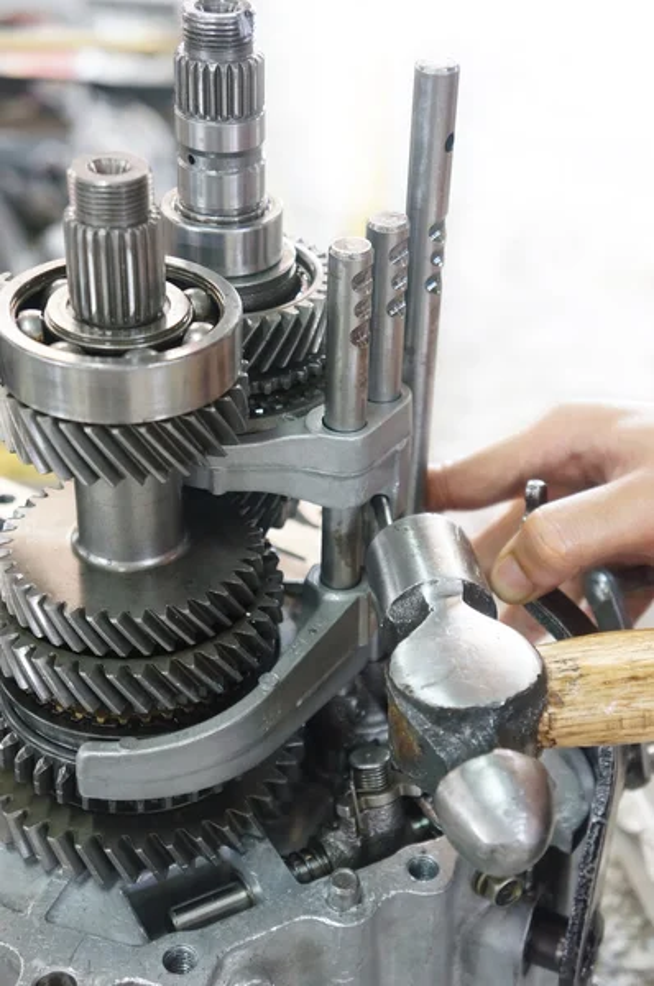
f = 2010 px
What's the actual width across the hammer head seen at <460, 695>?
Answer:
About 1.6 in
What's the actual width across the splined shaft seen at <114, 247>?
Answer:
About 1.0 in
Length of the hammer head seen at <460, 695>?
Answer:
About 3.8 in
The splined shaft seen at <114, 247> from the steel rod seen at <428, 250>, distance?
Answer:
About 5.7 in
